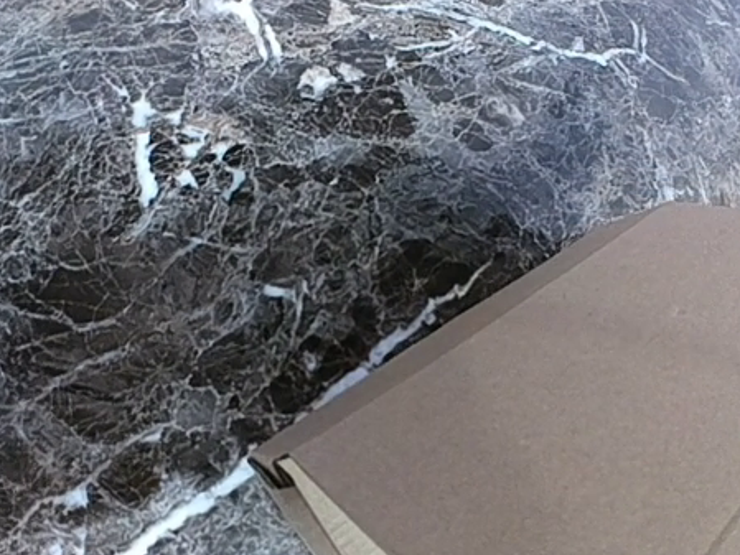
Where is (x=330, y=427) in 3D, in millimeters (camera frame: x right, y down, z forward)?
(-10, 36, 133)

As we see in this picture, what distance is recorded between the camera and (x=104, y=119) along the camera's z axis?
0.569 ft

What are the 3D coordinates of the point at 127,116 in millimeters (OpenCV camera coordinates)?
(-83, -56, 177)

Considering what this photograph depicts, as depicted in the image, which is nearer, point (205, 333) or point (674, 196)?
point (205, 333)

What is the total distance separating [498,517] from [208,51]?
0.180 meters

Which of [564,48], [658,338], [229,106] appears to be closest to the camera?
[658,338]

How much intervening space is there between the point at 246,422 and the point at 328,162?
0.315 ft

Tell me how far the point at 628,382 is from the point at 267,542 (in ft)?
0.414

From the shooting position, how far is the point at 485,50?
9.64 inches

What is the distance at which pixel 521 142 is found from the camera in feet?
0.797

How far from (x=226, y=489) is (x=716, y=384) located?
0.474 ft

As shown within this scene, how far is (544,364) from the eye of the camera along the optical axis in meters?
0.127

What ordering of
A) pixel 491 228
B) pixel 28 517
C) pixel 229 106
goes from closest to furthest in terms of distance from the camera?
pixel 28 517 < pixel 229 106 < pixel 491 228

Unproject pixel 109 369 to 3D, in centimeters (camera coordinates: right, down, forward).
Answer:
(-8.1, 2.8, 16.2)

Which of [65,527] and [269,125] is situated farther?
[269,125]

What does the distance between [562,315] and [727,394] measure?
0.054m

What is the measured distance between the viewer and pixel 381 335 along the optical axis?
0.658ft

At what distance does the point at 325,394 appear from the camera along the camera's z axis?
189mm

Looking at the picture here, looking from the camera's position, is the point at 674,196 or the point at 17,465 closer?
the point at 17,465

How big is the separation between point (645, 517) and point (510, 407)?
0.043m

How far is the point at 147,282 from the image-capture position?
171mm

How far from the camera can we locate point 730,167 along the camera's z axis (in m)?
0.321

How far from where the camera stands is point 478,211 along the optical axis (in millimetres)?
227
